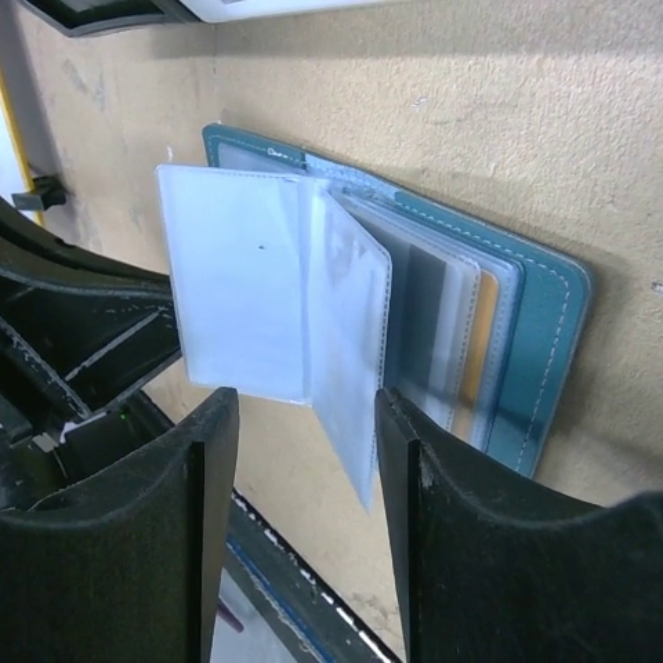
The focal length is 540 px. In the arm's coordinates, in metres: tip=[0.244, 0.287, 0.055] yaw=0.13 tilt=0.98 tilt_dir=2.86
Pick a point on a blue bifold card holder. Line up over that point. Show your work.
Blue bifold card holder: pixel (330, 286)
Spot straight below the gripper: (373, 365)
Error right in the picture ≈ -0.030 m
Error up in the picture ≈ 0.012 m
Picture right, in the arm's axes = (cos(yaw), sin(yaw)) = (cos(0.13), sin(0.13)) = (0.992, 0.130)
Picture up, in the arm's axes = (-sin(yaw), cos(yaw)) = (-0.130, 0.992)
Move = error right * picture right + error up * picture up = -0.030 * (0.992, 0.130) + 0.012 * (-0.130, 0.992) = (-0.031, 0.008) m
Goal = tip + move = (0.244, 0.287) + (-0.031, 0.008) = (0.213, 0.295) m
Length of the move = sqrt((-0.031)^2 + 0.008^2) = 0.032 m
Lined up already (within 0.02 m)? 0.032 >= 0.02, so no
